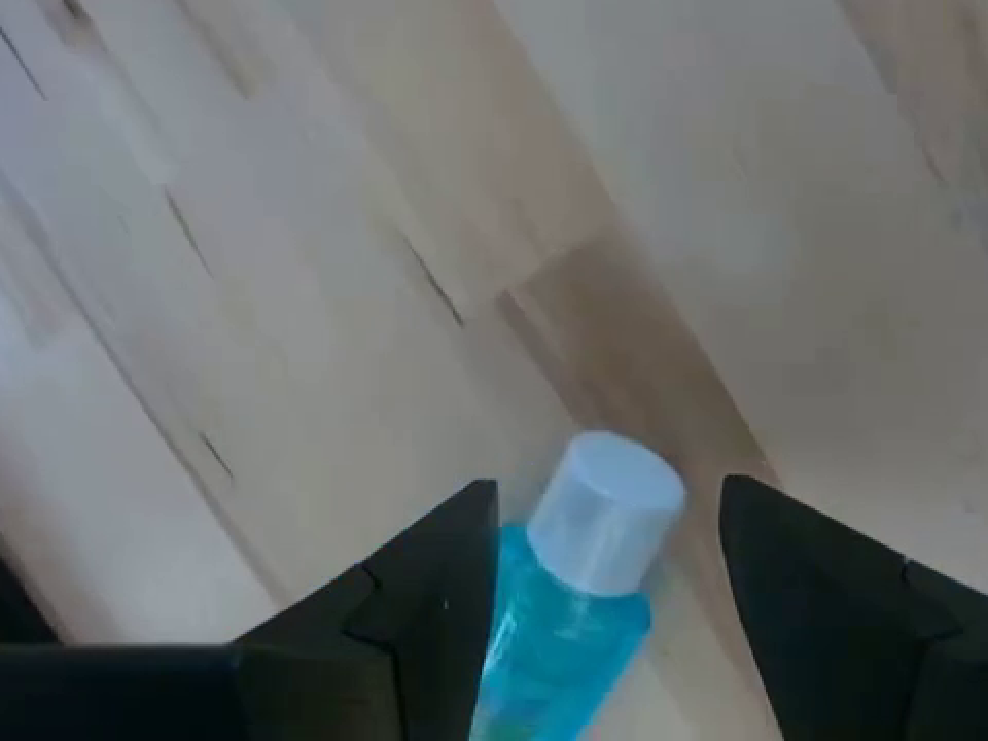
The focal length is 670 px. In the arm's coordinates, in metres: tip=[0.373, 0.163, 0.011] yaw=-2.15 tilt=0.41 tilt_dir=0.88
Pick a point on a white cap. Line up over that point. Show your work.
White cap: at (604, 505)
Spot straight below the gripper: (623, 485)
Gap right in the image ≈ -0.002 m
Gap up in the image ≈ -0.002 m
Image right, in the arm's axes = (cos(yaw), sin(yaw)) = (cos(-2.15), sin(-2.15)) = (-0.547, -0.837)
Image up, in the arm's axes = (-sin(yaw), cos(yaw)) = (0.837, -0.547)
Move = gap right × image right + gap up × image up = -0.002 × (-0.547, -0.837) + (-0.002) × (0.837, -0.547) = (-0.001, 0.003) m
New position = tip + move = (0.373, 0.163) + (-0.001, 0.003) = (0.372, 0.166) m
Distance to move = √((-0.001)² + 0.003²) = 0.003 m
Lined up to begin with (within 0.02 m)? 0.003 < 0.02, so yes
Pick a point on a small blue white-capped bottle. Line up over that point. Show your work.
Small blue white-capped bottle: at (577, 556)
Spot straight below the gripper: (623, 485)
Gap right in the image ≈ -0.006 m
Gap up in the image ≈ -0.013 m
Image right, in the arm's axes = (cos(yaw), sin(yaw)) = (cos(-2.15), sin(-2.15)) = (-0.547, -0.837)
Image up, in the arm's axes = (-sin(yaw), cos(yaw)) = (0.837, -0.547)
Move = gap right × image right + gap up × image up = -0.006 × (-0.547, -0.837) + (-0.013) × (0.837, -0.547) = (-0.008, 0.012) m
New position = tip + move = (0.373, 0.163) + (-0.008, 0.012) = (0.365, 0.175) m
Distance to move = √((-0.008)² + 0.012²) = 0.014 m
Lined up to begin with (within 0.02 m)? 0.014 < 0.02, so yes
